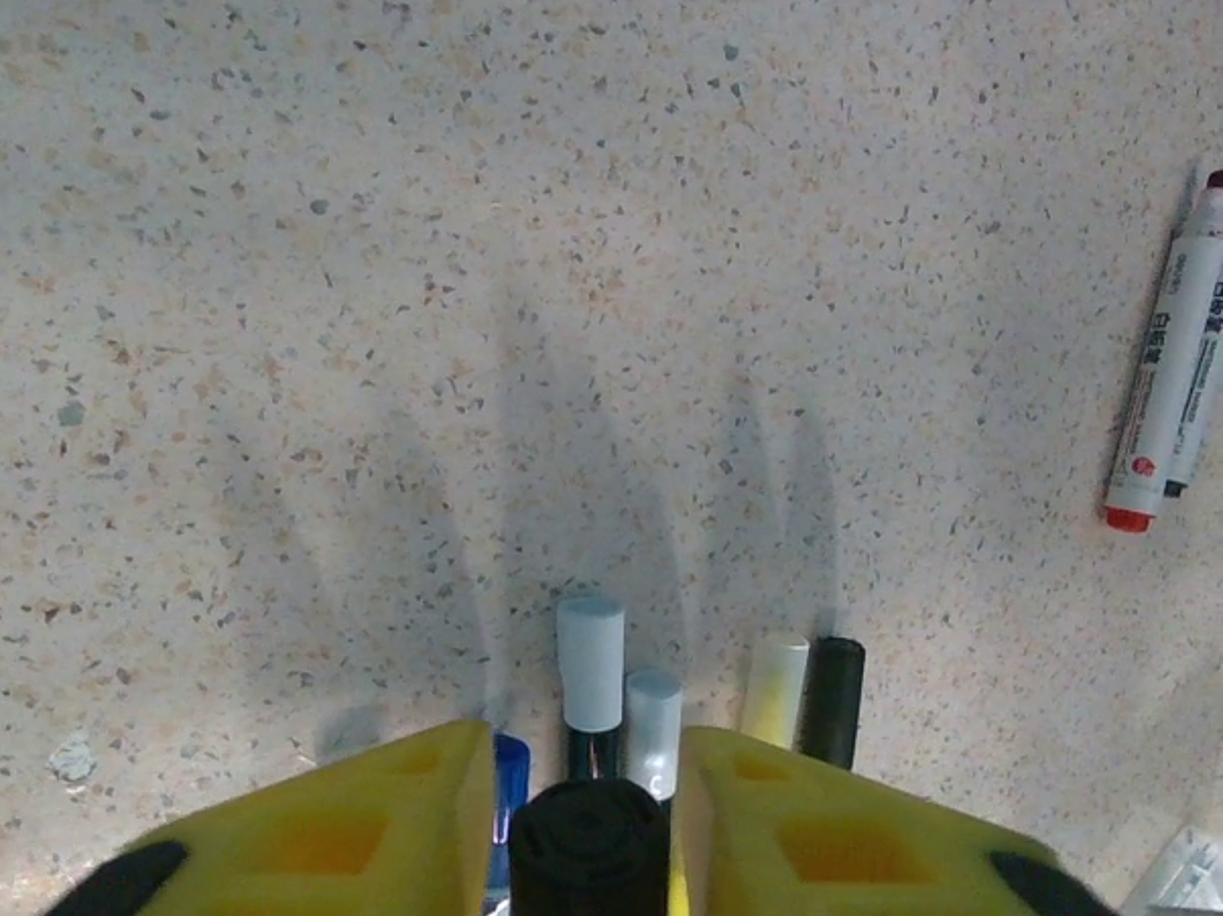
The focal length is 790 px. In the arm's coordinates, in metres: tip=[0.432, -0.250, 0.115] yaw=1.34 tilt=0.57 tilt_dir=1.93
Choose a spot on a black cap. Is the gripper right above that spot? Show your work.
Black cap: pixel (590, 878)
Going straight down, the gripper lands at: (583, 766)
Error right in the image ≈ -0.006 m
Error up in the image ≈ -0.005 m
Image right, in the arm's axes = (cos(yaw), sin(yaw)) = (cos(1.34), sin(1.34)) = (0.229, 0.973)
Image up, in the arm's axes = (-sin(yaw), cos(yaw)) = (-0.973, 0.229)
Move = error right × image right + error up × image up = -0.006 × (0.229, 0.973) + (-0.005) × (-0.973, 0.229) = (0.003, -0.007) m
Goal = tip + move = (0.432, -0.250) + (0.003, -0.007) = (0.435, -0.257) m
Length of the move = √(0.003² + (-0.007)²) = 0.008 m
Lined up (within 0.02 m)? 0.008 < 0.02, so yes
